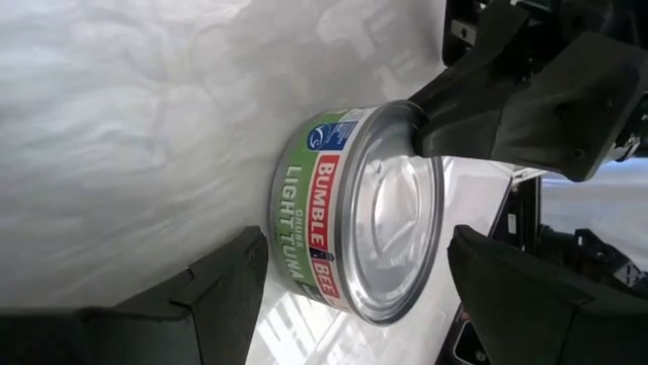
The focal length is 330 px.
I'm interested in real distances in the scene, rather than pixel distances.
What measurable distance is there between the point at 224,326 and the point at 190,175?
4.1 cm

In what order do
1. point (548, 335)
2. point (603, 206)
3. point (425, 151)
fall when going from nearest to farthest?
1. point (548, 335)
2. point (425, 151)
3. point (603, 206)

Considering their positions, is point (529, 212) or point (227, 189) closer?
point (227, 189)

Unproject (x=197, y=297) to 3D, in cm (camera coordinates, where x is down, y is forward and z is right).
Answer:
(2.1, 6.2, -2.4)

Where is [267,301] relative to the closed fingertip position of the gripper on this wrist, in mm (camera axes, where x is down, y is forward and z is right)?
(22, 7, -31)

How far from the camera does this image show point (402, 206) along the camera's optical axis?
12.6 centimetres

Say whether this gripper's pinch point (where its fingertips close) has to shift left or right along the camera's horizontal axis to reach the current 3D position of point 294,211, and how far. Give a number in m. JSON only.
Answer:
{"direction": "left", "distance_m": 0.021}

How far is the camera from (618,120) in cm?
11.5

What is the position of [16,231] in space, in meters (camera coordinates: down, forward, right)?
(0.009, 0.063, -0.060)

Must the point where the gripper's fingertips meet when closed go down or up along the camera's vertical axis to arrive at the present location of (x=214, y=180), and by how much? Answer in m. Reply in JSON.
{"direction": "up", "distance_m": 0.021}

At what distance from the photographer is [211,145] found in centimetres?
9.5

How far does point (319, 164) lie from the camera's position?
103 mm

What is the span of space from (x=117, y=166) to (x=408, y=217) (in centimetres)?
9.9

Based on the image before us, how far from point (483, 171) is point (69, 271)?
14.25 inches

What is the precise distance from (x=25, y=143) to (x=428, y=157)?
0.392 feet

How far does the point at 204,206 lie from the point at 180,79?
35 mm

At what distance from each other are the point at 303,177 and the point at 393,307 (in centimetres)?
5.9

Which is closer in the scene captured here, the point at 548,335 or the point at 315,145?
the point at 548,335

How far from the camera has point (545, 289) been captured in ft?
0.210

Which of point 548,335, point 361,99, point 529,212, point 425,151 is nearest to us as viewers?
point 548,335

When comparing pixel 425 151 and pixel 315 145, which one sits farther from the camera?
pixel 425 151

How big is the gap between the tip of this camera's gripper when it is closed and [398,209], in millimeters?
24

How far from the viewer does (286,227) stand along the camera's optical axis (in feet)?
0.350

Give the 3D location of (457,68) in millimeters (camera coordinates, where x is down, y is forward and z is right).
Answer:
(-53, 147, 59)

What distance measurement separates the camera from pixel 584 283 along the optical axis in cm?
6.6

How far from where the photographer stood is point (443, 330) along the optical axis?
0.284 metres

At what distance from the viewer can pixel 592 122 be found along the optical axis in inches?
4.72
